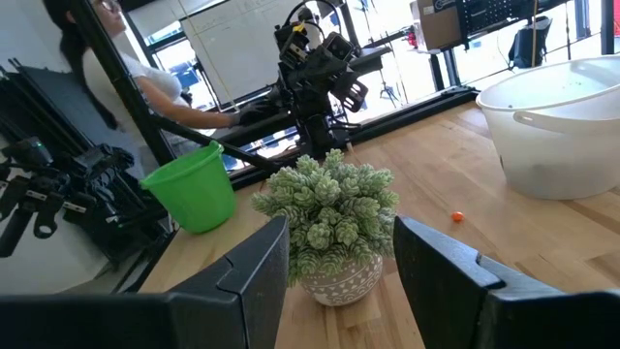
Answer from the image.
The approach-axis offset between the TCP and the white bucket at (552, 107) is 19.8 centimetres.
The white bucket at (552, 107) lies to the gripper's right.
